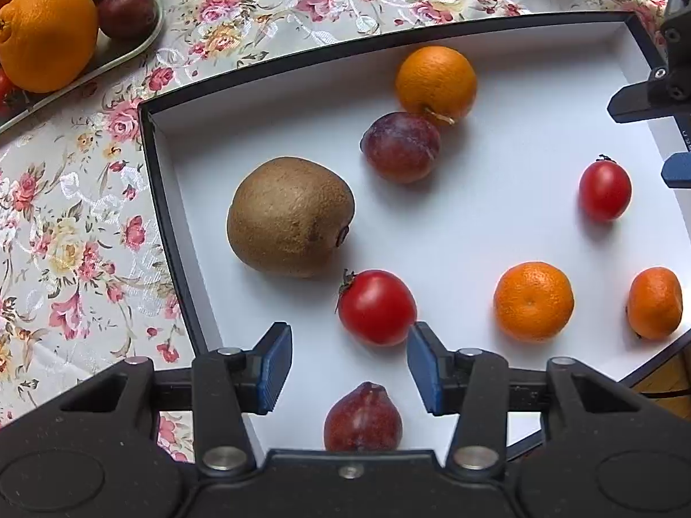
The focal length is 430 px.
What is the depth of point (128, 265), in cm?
20.1
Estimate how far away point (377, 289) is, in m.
0.18
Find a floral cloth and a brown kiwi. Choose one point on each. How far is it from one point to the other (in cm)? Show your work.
Floral cloth: at (29, 269), depth ≈ 19.3 cm
Brown kiwi: at (292, 209), depth ≈ 16.8 cm
Difference across the image ≈ 16.5 cm
Depth difference = 19.3 − 16.8 = 2.5 cm
Straight-line distance = √(difference across the image² + depth difference²) = √(16.5² + 2.5²) = 16.7 cm
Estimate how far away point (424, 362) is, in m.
0.11
